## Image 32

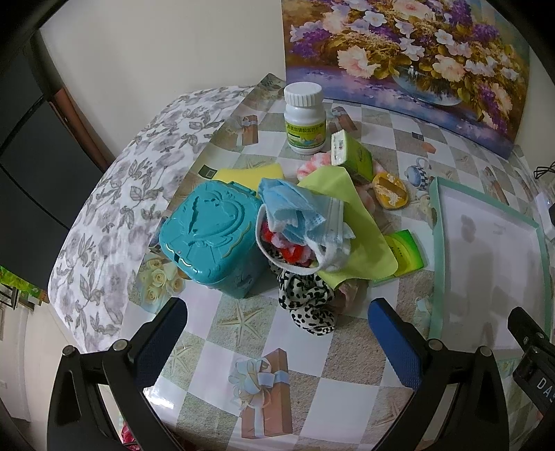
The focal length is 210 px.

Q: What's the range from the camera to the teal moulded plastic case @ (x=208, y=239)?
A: 151 millimetres
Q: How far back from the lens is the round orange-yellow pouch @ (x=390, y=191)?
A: 232 millimetres
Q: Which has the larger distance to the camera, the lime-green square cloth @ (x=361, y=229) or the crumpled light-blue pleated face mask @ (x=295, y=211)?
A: the lime-green square cloth
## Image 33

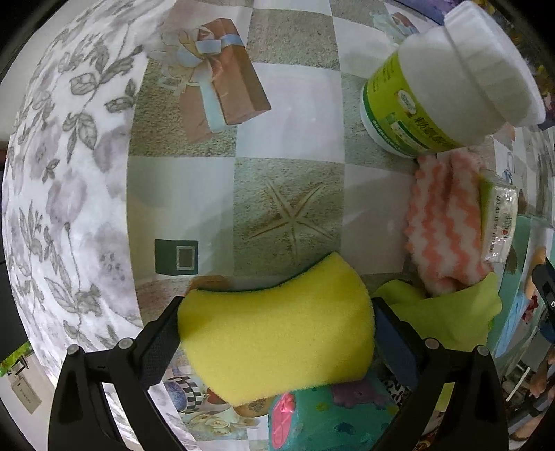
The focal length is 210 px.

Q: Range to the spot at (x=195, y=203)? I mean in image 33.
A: 107 millimetres
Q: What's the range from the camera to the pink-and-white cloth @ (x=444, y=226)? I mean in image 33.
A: 100 millimetres
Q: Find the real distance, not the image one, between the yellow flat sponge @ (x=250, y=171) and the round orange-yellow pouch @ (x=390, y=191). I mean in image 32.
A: 176 millimetres
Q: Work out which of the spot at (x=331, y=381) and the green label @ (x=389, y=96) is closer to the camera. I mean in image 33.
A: the green label @ (x=389, y=96)
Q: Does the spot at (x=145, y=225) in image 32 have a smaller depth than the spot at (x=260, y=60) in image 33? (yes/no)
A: no
